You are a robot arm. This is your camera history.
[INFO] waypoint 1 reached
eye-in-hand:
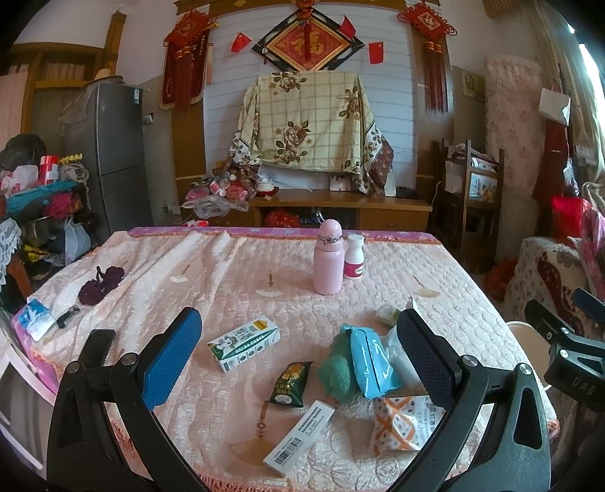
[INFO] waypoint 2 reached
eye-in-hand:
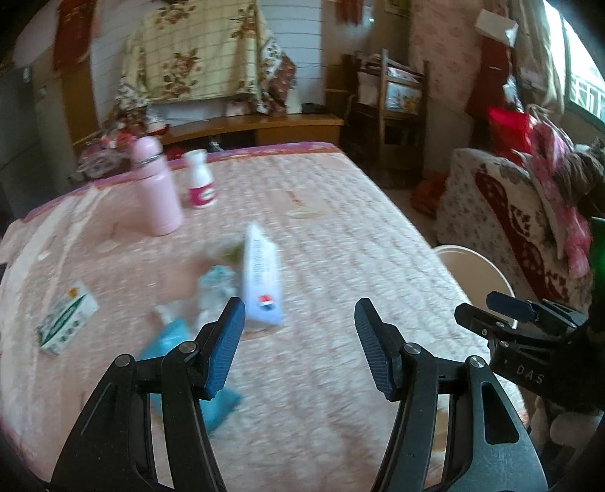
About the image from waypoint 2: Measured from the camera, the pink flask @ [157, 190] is 30.8 cm away.
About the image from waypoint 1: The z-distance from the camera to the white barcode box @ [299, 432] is 19.8 cm.
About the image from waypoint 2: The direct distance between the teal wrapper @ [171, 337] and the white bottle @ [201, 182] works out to 29.5 cm.
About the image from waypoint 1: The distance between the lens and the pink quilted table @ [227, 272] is 62.2 cm.
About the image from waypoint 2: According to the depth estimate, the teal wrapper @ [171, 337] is 18.2 cm from the camera.
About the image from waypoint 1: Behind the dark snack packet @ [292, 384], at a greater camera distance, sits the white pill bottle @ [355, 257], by 27.2 cm.
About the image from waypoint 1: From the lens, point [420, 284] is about 54.6 cm away.
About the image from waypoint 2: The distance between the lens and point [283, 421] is 16.3 cm.
